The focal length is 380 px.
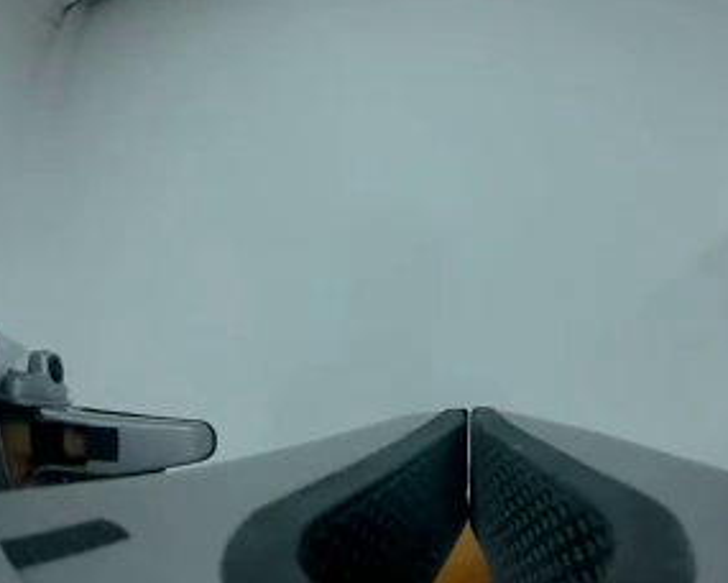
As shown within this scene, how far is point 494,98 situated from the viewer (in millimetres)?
929

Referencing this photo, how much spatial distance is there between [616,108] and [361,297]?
87.0cm

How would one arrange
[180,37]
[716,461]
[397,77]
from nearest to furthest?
[716,461] → [397,77] → [180,37]

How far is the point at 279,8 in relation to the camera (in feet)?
4.001

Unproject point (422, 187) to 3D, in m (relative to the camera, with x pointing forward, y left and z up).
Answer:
(0.979, -0.148, 0.271)

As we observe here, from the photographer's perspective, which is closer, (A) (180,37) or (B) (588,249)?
(B) (588,249)

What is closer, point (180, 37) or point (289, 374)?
point (289, 374)

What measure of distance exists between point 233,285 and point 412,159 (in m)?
0.624

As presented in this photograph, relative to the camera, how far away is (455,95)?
0.968 m

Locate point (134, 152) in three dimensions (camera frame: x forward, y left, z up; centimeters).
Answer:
(136.7, 88.9, 48.5)

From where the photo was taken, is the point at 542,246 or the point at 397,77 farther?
the point at 397,77

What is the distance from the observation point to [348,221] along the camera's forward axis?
3.419 ft

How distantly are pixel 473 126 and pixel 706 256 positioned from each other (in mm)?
717

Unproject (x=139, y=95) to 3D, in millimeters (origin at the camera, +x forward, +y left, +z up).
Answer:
(1407, 948, 737)

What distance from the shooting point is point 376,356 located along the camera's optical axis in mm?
988

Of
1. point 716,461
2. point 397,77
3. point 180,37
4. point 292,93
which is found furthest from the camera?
point 180,37

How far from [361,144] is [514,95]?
0.458m

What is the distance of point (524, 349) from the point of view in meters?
0.865

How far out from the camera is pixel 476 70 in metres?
0.953

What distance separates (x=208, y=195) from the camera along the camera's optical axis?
3.982 ft

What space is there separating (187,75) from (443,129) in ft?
3.383

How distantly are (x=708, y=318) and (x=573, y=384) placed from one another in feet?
1.276

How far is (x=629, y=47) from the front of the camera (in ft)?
2.618
